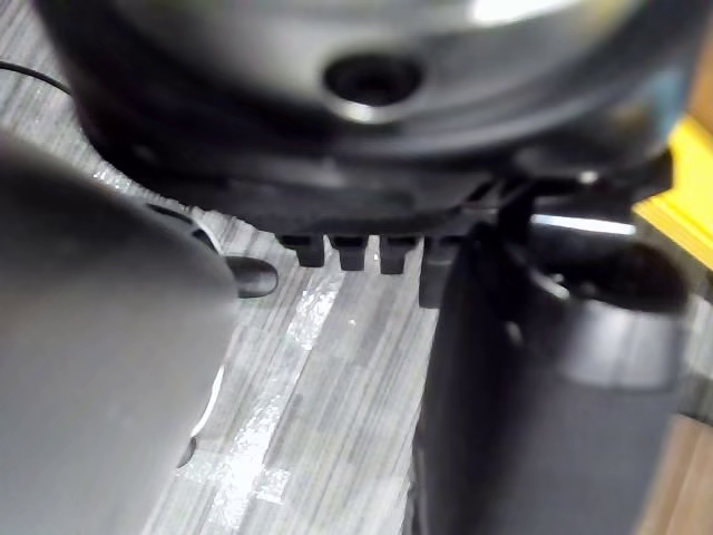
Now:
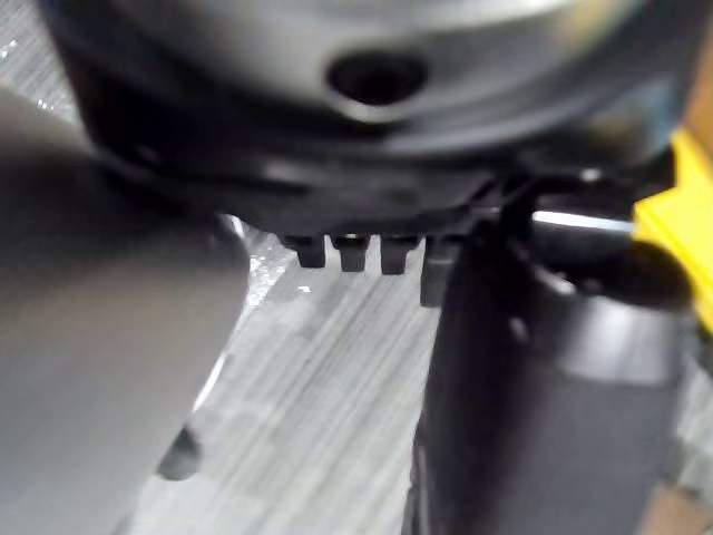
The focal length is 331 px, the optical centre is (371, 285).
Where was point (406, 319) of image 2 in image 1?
hidden
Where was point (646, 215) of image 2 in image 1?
hidden
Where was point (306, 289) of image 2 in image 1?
[352, 321]
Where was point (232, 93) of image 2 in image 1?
on the gripper
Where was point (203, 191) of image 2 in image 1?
on the gripper
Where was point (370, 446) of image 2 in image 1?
hidden
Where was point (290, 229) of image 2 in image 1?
on the gripper
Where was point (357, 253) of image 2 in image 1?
on the gripper
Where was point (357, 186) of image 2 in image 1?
on the gripper
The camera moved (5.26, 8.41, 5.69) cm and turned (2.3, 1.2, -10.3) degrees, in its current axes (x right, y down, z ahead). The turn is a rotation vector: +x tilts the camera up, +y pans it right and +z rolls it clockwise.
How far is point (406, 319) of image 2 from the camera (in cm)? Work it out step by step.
Same point in image 1: hidden, so can't triangulate
Depth by eye ≈ 69.9 cm
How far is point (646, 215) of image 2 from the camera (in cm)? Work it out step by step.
Same point in image 1: hidden, so can't triangulate
Depth by eye ≈ 75.3 cm
